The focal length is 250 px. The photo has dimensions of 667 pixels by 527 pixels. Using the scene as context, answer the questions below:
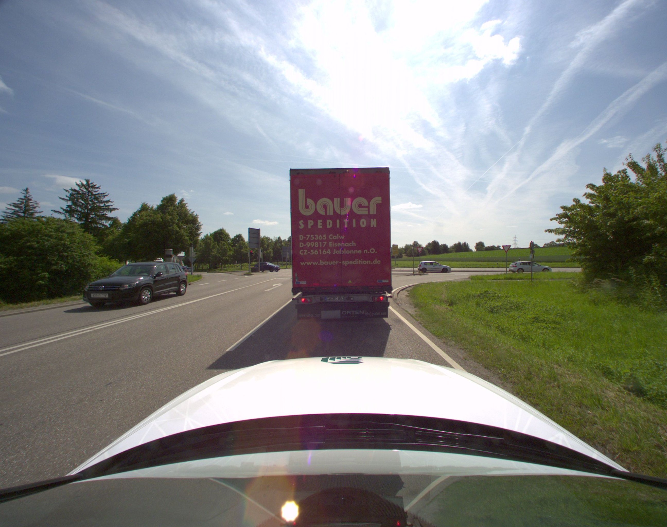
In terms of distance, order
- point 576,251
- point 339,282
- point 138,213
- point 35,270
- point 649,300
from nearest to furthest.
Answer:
point 339,282 < point 649,300 < point 576,251 < point 35,270 < point 138,213

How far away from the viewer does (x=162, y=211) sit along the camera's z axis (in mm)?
29538

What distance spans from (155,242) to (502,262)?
2511 inches

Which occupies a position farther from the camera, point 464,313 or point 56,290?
point 56,290

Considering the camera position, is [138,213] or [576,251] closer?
[576,251]

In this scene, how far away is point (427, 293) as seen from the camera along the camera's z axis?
41.9 feet

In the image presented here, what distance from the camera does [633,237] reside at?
30.4ft

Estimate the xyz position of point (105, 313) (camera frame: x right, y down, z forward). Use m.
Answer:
(-7.42, 1.61, 7.95)

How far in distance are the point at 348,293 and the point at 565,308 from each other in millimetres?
6673

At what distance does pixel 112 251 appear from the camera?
36570 mm

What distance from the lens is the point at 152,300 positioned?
986cm

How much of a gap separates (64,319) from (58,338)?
2.77 m

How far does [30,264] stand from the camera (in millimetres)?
12568

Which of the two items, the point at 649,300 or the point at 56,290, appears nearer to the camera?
the point at 649,300

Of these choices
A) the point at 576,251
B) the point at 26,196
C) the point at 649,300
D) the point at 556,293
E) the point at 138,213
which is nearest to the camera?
the point at 649,300

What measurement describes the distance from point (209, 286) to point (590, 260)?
2049cm

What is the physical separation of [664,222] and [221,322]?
12.3 metres

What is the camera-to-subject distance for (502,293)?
10.4m

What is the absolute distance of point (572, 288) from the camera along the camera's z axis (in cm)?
1085

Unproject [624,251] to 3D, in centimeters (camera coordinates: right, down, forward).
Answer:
(1132, -42, 988)

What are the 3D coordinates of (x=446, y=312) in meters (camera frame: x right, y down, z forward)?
(3.29, 1.50, 7.56)

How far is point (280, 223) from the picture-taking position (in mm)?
6153

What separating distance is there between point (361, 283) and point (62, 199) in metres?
66.6
